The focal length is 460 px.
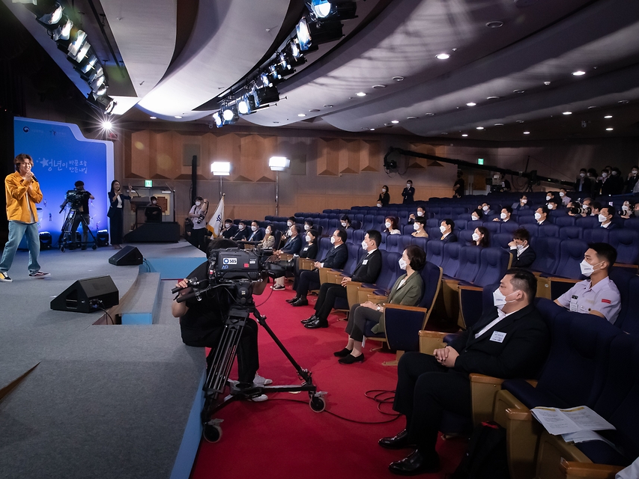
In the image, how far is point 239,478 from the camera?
7.27 ft

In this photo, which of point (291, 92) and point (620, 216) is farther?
point (291, 92)

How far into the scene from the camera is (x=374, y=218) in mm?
9970

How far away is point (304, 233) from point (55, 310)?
5311mm

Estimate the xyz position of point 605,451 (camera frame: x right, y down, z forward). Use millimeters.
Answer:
(993, 738, 1606)

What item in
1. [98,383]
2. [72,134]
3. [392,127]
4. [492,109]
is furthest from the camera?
[392,127]

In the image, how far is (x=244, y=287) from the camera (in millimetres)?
2676

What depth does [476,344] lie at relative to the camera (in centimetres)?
252

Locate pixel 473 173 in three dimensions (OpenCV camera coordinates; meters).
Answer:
(6.02, -2.59, 17.96)

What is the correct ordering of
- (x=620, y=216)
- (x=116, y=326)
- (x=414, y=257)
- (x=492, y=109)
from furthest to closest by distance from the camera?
(x=492, y=109)
(x=620, y=216)
(x=414, y=257)
(x=116, y=326)

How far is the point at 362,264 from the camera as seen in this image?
17.0 ft

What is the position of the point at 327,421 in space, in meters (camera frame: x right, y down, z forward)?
(0.05, 1.14, 2.86)

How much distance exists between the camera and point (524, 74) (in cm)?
830

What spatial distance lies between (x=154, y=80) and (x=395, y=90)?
4.92m

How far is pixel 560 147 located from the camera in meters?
17.4

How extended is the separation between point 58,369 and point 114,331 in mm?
731

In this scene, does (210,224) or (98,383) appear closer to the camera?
(98,383)

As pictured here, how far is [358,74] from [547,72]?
333cm

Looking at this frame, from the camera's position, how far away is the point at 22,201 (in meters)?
4.91

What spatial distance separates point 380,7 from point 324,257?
3.76 meters

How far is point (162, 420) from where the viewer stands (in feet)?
6.63

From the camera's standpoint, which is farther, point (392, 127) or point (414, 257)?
point (392, 127)

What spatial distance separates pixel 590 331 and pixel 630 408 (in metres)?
0.34
